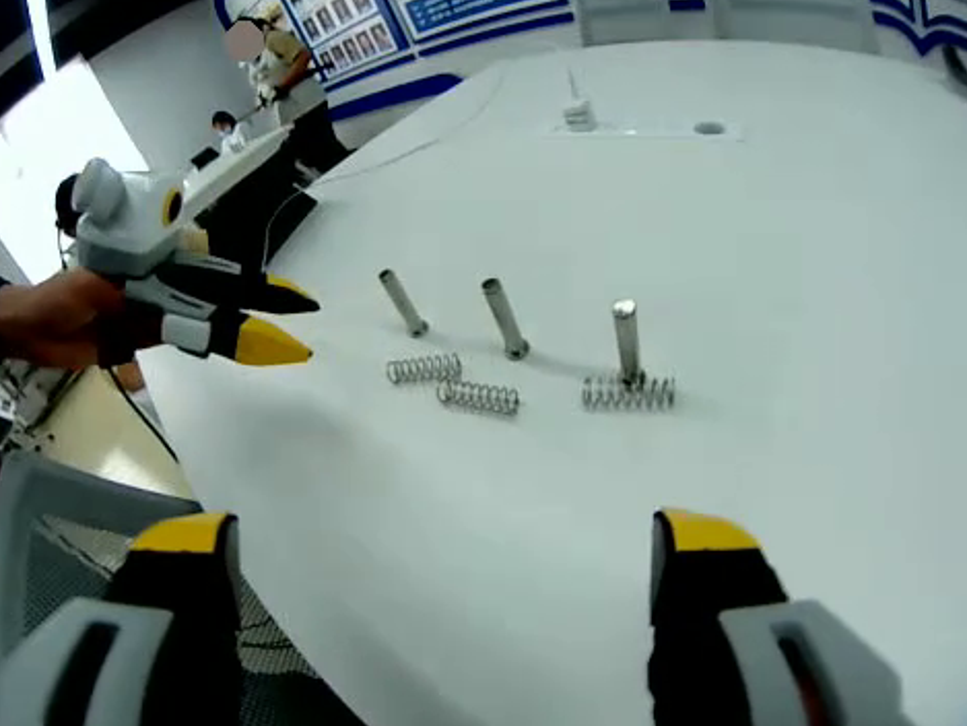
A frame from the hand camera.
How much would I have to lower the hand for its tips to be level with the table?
The drop is 84 mm.
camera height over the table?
The camera is at 204 mm.
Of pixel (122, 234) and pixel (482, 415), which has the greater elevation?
Pixel (122, 234) is higher.
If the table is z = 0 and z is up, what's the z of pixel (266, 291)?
Its height is 80 mm.
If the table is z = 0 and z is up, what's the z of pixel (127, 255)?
It's 175 mm up.
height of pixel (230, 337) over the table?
Its height is 99 mm.
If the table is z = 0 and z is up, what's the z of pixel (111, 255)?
Its height is 182 mm.
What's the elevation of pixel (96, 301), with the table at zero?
Its height is 166 mm.
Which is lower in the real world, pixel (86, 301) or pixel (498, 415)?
It's pixel (498, 415).
